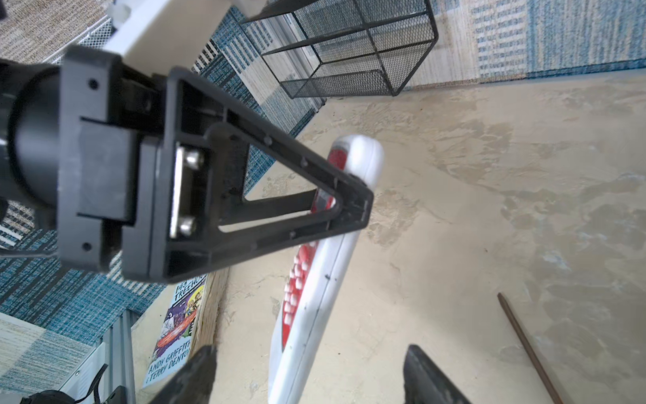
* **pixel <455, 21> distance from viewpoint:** 0.444 m
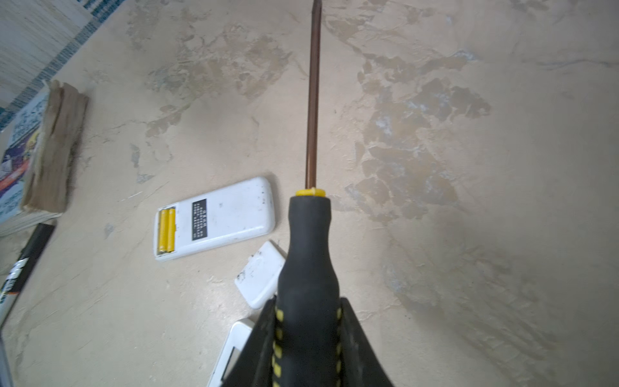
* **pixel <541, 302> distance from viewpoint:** 0.149 m
